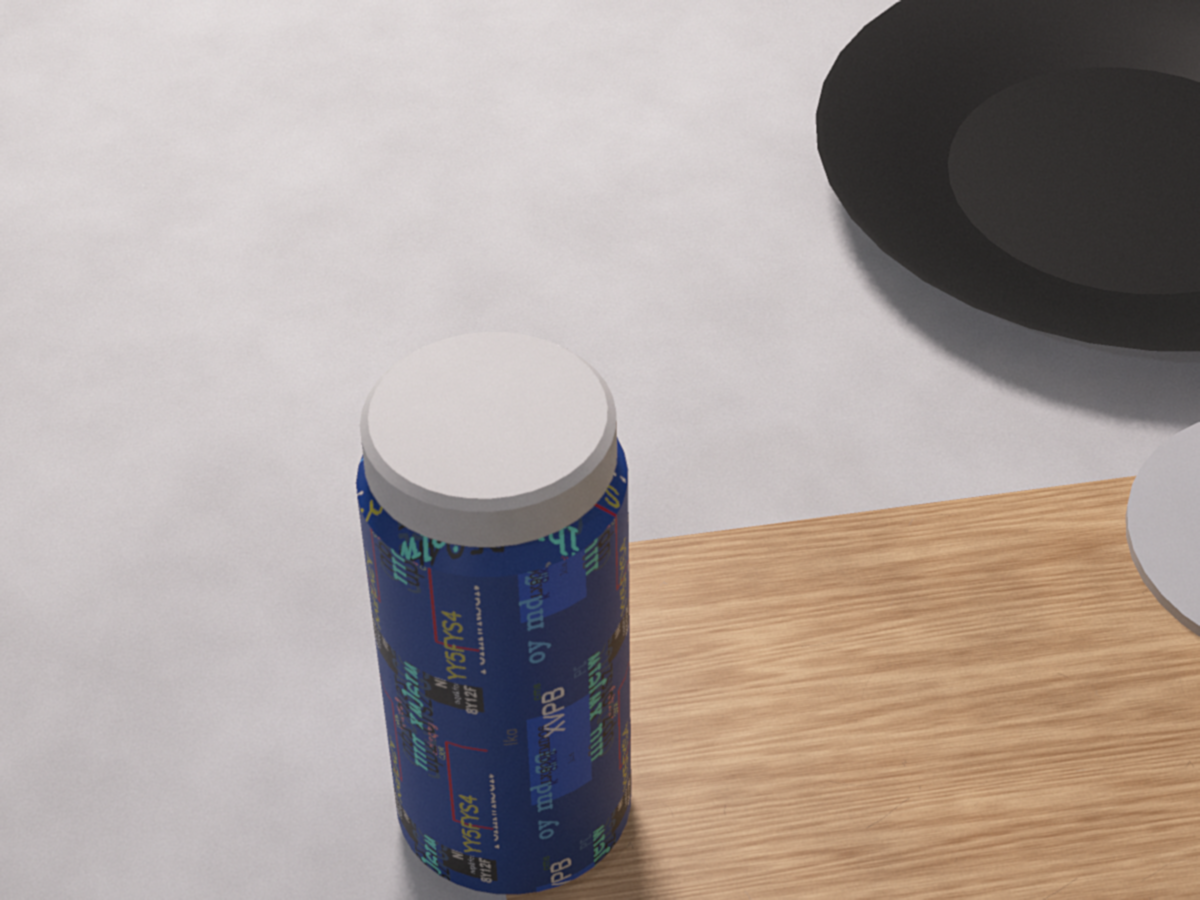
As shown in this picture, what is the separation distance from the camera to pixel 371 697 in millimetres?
653

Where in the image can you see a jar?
(500, 607)

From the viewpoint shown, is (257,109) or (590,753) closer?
(590,753)

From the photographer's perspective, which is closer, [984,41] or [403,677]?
[403,677]

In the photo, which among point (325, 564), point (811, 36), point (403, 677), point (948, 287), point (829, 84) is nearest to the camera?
point (403, 677)

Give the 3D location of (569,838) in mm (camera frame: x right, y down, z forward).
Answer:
(-8, 96, 588)

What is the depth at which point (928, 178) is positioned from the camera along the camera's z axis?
31.46 inches

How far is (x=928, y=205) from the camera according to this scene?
2.579 feet

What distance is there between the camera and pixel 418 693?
21.71 inches

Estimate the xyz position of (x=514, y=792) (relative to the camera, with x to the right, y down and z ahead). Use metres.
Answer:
(-0.020, 0.082, 0.568)

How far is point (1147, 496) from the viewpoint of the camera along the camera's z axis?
0.696 metres

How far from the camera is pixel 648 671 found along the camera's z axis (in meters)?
0.657

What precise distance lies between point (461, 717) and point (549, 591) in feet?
0.154

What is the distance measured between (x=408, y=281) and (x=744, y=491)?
14.4 centimetres

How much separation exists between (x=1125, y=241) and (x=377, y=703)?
300 millimetres

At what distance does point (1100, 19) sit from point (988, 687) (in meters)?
0.309

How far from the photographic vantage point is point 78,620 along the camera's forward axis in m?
0.674

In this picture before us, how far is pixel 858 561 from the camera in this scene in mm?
685
